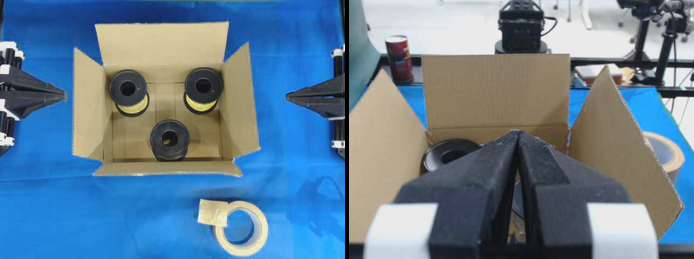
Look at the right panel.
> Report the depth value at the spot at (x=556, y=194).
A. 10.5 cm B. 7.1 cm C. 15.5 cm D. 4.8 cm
B. 7.1 cm
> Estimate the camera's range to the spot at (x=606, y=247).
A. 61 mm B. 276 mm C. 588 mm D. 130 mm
A. 61 mm
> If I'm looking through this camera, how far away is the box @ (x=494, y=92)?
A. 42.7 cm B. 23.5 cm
A. 42.7 cm
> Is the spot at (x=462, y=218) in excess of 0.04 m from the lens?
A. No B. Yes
B. Yes
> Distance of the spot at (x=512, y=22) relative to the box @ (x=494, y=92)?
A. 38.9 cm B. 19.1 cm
B. 19.1 cm
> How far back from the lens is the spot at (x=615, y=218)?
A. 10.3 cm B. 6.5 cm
B. 6.5 cm
